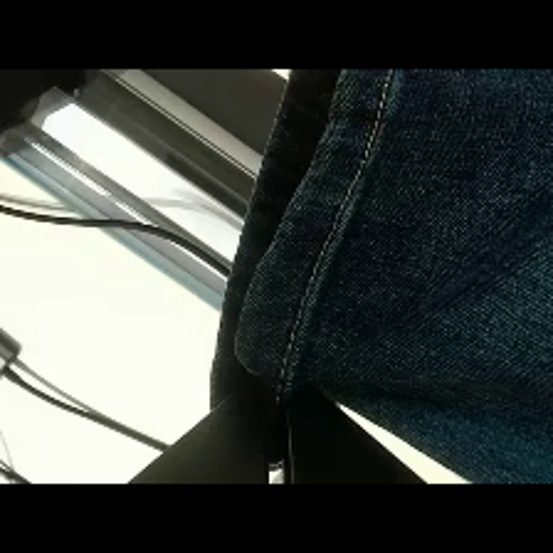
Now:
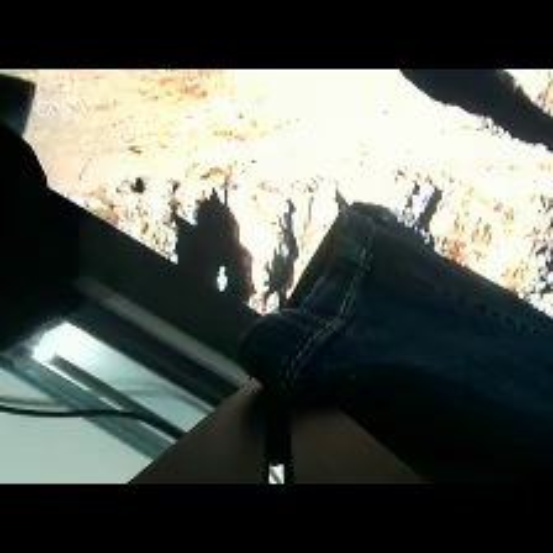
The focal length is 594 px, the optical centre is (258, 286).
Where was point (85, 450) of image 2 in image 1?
[91, 272]
